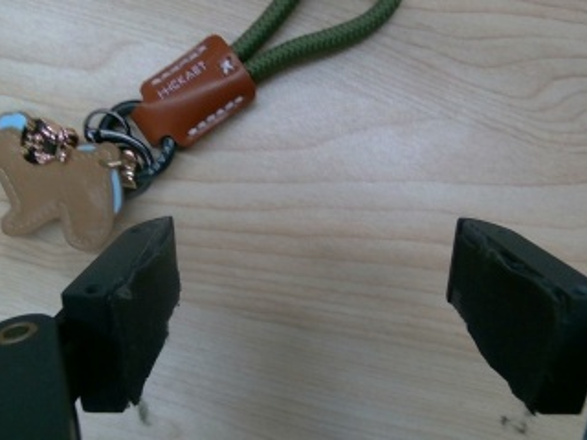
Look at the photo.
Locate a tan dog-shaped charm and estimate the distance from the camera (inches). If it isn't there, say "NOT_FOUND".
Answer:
(50, 189), 5.0 inches
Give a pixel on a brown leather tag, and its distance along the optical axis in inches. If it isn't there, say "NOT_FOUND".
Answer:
(197, 88), 5.0 inches
